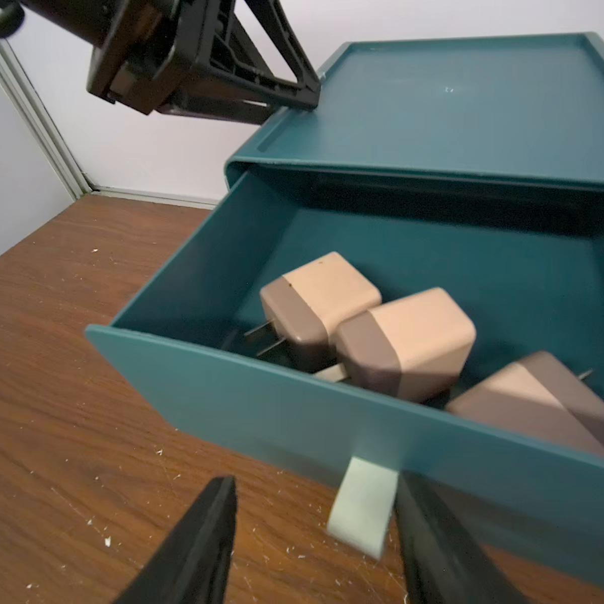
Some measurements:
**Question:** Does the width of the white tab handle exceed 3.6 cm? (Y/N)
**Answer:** N

